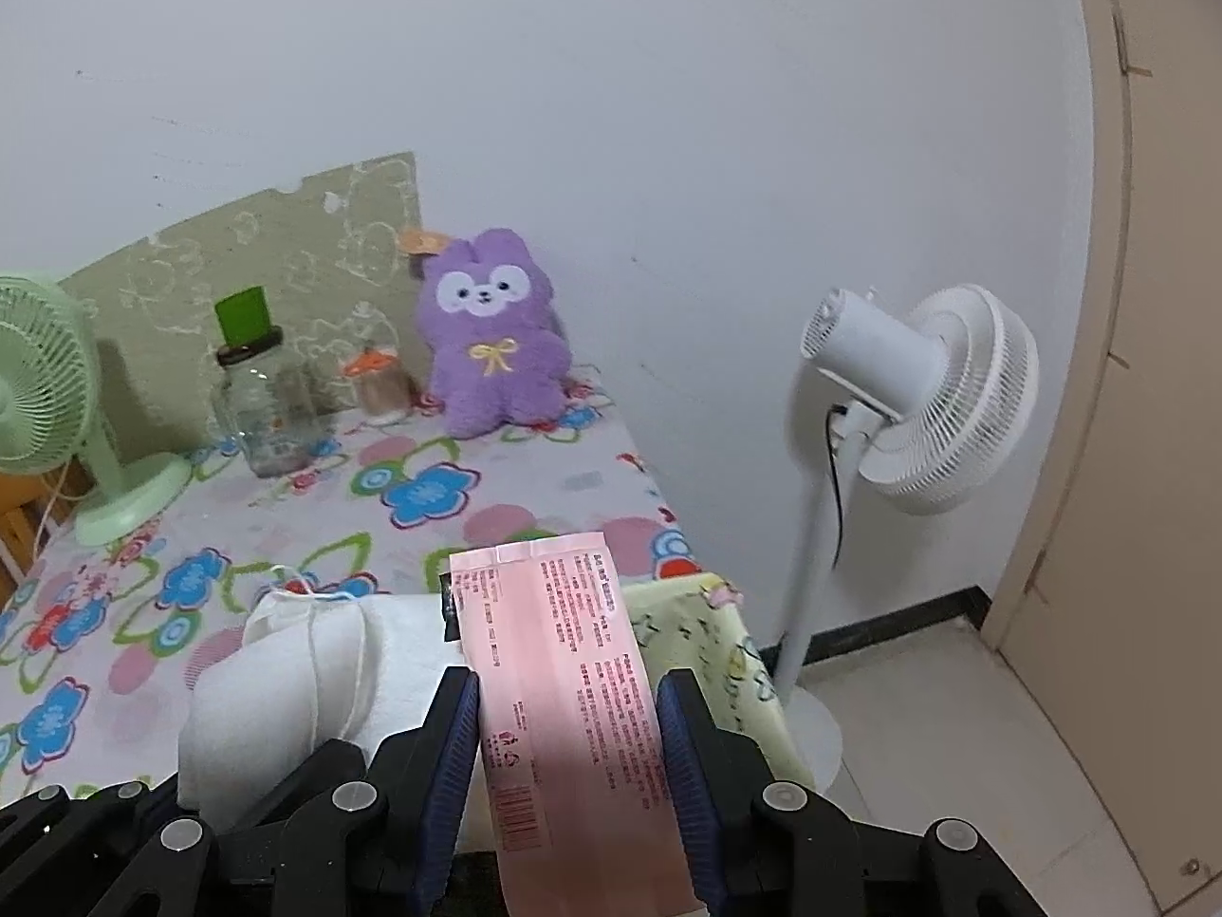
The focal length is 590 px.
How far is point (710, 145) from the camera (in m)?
0.542
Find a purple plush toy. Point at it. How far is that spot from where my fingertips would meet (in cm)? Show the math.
Where the fingertips would meet: at (573, 700), depth ≈ 12.9 cm
Purple plush toy: at (486, 301), depth ≈ 52.2 cm
Forward = object depth - fingertip depth = 52.2 - 12.9 = 39.3 cm
Right of the fingertips ≈ -7.9 cm
Down from the fingertips ≈ -26.3 cm
Straight-line distance = sqrt(forward^2 + right^2 + down^2) = sqrt(39.3^2 + (-7.9)^2 + (-26.3)^2) = 47.9 cm
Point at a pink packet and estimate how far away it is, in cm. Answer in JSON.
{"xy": [591, 853], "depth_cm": 10.6}
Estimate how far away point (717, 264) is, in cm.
63.0
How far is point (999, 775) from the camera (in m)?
0.862
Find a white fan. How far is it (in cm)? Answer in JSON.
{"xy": [944, 383], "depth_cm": 52.2}
